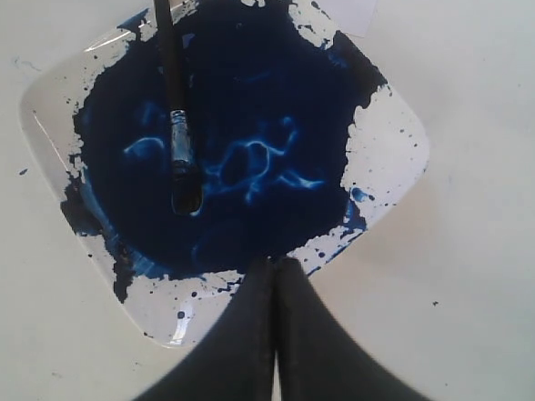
Query: In this wrist-cam shot, is the brush at 187,175 right of the fingers?
Result: no
Query: Determine if the end effector, advanced 27 centimetres along its pointing direction, would still be short of the brush at 187,175.
Result: no
